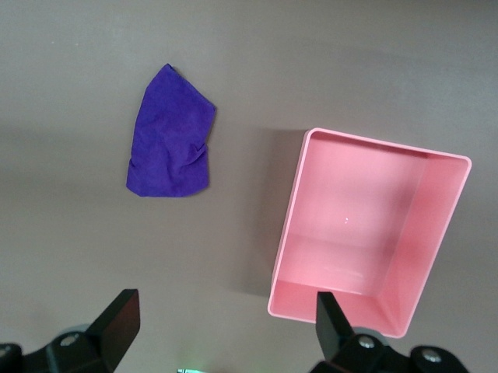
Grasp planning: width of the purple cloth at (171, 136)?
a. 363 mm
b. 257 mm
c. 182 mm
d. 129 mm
d. 129 mm
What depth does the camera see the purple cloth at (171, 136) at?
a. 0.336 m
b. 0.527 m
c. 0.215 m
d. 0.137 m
b. 0.527 m
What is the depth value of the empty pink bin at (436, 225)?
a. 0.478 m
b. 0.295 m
a. 0.478 m
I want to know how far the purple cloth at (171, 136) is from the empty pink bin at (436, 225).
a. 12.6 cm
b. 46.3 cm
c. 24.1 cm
b. 46.3 cm
